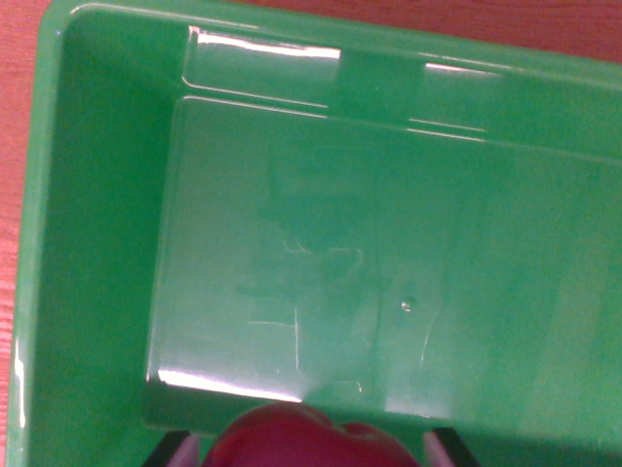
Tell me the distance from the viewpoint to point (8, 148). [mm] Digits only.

365

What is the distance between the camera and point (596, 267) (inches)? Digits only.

15.2

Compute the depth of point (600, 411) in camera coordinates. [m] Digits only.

0.406

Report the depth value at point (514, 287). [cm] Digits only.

39.2

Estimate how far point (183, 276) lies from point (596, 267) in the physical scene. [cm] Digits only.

26.9

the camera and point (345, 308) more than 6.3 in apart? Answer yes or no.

Yes

